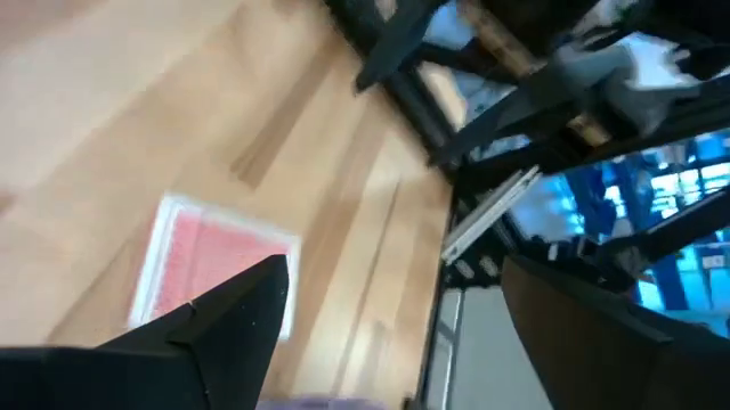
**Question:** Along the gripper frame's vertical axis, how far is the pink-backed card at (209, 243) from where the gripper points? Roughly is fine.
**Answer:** down by 4 cm

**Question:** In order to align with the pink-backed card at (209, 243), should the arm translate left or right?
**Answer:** left

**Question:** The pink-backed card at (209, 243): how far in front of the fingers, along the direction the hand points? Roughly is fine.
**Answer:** approx. 10 cm

